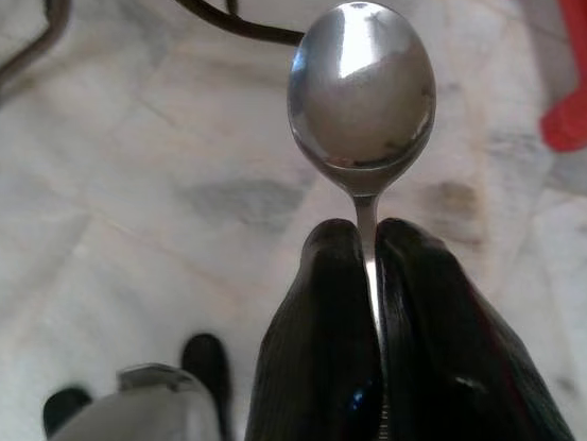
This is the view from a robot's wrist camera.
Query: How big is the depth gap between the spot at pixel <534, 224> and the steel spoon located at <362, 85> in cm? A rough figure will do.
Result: 56 cm
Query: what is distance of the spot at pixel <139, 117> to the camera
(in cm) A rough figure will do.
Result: 71 cm
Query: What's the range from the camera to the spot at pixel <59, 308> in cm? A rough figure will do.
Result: 64 cm
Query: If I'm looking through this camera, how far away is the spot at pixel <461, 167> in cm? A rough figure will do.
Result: 68 cm
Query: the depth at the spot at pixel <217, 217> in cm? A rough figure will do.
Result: 66 cm
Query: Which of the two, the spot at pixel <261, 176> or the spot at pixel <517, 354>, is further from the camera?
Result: The spot at pixel <261, 176>
